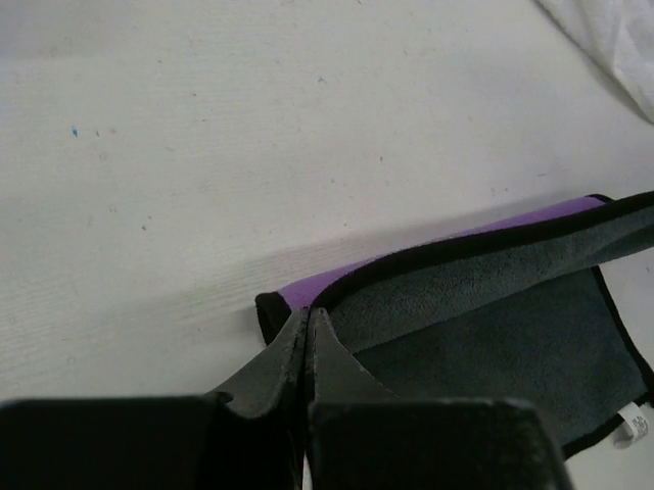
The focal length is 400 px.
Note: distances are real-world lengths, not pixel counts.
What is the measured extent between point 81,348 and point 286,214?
5.06 inches

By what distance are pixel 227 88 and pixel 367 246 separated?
0.445 feet

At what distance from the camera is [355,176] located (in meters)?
0.272

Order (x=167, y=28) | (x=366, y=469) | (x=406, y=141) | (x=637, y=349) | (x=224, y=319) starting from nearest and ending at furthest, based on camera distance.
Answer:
(x=366, y=469) → (x=224, y=319) → (x=167, y=28) → (x=406, y=141) → (x=637, y=349)

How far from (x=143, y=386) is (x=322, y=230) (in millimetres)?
131

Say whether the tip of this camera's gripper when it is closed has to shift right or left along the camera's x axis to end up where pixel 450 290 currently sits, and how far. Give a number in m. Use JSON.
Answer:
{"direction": "right", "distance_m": 0.065}

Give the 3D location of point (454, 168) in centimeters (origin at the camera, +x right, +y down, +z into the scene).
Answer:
(9.3, -6.2, 30.8)

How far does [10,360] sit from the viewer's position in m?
0.178

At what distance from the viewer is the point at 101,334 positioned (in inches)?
7.62

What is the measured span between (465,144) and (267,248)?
0.614 ft

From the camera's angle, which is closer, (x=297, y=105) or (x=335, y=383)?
(x=335, y=383)

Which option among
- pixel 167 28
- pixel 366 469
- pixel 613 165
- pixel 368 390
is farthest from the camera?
pixel 613 165

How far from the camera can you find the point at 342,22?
0.303 meters

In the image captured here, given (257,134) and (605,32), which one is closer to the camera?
(257,134)

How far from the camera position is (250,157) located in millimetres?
247

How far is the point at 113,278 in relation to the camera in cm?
20.2

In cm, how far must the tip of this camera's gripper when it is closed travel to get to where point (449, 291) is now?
7.9

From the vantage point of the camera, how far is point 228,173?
23.9cm

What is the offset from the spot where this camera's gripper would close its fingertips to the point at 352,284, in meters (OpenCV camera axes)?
(0.016, -0.009, 0.019)

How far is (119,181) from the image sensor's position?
8.45 inches

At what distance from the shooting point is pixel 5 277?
18.5 cm

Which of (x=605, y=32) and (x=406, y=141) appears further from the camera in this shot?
(x=605, y=32)

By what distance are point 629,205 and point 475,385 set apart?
146mm

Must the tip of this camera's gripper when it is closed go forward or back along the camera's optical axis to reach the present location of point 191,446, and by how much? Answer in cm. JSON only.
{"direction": "back", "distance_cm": 11.7}

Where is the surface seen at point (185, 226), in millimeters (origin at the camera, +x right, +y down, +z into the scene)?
(-83, -12, 222)

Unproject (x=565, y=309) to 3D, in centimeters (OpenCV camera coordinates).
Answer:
(18.5, 4.9, 31.5)

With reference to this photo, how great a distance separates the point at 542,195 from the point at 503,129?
0.066 m
